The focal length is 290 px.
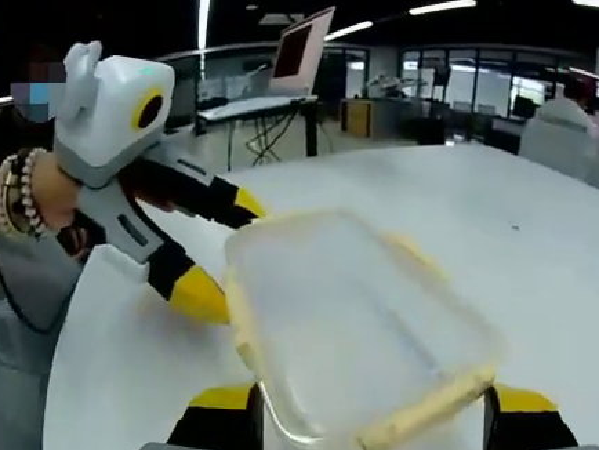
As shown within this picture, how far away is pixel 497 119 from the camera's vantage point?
3870 millimetres

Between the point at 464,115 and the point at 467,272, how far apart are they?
5.287 meters

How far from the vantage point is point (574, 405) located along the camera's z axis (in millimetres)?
101

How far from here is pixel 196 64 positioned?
554.3 cm

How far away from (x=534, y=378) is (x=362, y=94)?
20.294 ft

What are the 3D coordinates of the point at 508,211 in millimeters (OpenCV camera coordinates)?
(331, -30, 383)

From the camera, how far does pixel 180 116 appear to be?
19.129ft

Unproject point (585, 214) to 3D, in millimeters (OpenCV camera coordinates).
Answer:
(554, -43, 370)

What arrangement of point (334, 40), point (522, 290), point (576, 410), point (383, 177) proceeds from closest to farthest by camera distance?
point (576, 410)
point (522, 290)
point (383, 177)
point (334, 40)

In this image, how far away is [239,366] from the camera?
19.1cm

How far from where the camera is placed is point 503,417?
0.192 ft

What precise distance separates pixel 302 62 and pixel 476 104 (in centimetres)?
530.9

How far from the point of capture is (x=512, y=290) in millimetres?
222

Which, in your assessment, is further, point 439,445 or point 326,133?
point 326,133

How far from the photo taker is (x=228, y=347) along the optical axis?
20.9cm

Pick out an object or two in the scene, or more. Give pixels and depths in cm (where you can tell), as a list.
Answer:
- screen [301, 47]: 71.9 cm
- yellow latch [425, 416]: 8.0 cm
- container [356, 318]
- bracelet [10, 198]

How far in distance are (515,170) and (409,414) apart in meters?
0.805

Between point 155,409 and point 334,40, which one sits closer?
point 155,409
